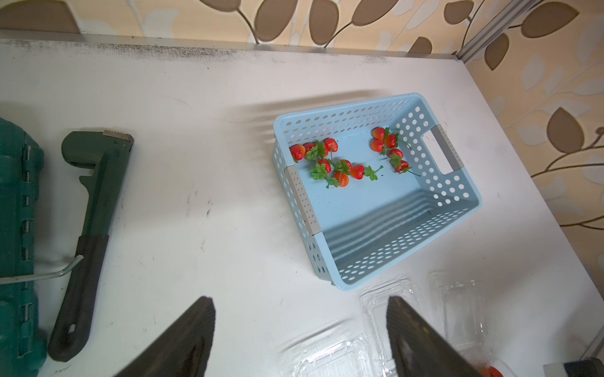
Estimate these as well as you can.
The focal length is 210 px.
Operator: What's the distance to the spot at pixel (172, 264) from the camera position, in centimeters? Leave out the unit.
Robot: 25.2
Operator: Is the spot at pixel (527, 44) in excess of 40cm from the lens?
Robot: Yes.
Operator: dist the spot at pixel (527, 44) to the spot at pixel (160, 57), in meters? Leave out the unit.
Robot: 0.881
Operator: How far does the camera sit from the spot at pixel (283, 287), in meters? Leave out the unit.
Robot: 0.282
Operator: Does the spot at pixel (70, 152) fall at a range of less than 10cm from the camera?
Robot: No.
